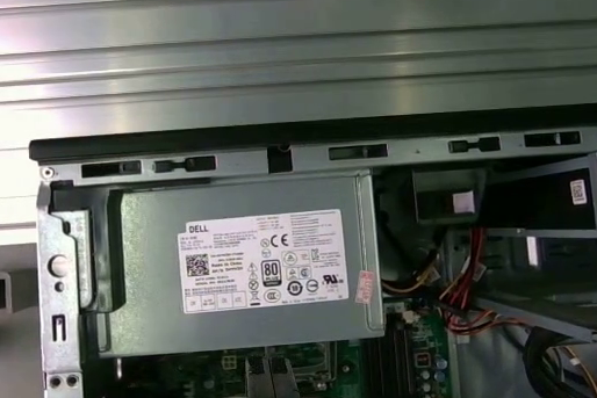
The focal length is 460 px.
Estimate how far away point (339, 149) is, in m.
0.209
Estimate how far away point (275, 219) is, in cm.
21.6
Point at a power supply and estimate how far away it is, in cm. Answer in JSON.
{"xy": [145, 313], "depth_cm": 21.2}
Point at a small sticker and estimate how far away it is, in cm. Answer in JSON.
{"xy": [366, 287], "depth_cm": 21.5}
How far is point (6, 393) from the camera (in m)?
0.358
